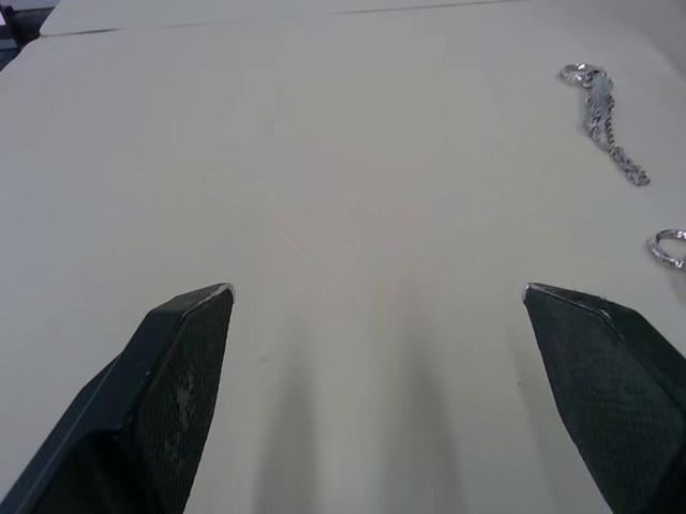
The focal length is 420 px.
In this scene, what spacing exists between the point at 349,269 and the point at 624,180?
128 mm

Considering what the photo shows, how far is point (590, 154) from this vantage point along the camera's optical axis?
195 mm

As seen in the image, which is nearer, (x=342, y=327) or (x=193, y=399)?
(x=193, y=399)

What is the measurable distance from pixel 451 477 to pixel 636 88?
0.221 meters

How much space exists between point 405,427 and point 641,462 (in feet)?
0.244

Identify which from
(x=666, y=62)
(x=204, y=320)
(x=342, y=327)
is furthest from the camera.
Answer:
(x=666, y=62)

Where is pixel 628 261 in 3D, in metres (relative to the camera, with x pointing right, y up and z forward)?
(0.109, -0.002, 0.158)

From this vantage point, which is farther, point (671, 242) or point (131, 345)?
point (671, 242)

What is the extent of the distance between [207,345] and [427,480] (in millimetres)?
77

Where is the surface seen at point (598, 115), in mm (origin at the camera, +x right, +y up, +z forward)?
(128, 71, 208)

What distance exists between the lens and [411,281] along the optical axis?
159 mm

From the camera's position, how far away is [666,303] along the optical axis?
5.81 inches

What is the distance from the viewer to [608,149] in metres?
0.195

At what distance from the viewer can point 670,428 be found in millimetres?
58

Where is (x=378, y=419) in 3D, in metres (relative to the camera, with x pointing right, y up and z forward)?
(0.012, -0.050, 0.131)

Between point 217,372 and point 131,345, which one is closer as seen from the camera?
point 131,345

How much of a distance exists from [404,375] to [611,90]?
0.195m

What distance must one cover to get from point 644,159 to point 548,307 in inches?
5.82

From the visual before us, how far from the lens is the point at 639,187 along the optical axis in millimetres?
180

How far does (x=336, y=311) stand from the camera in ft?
0.504

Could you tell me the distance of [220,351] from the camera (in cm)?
9.2

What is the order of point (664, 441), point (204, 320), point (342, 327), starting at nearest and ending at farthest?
point (664, 441), point (204, 320), point (342, 327)

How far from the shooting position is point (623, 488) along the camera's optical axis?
66 mm
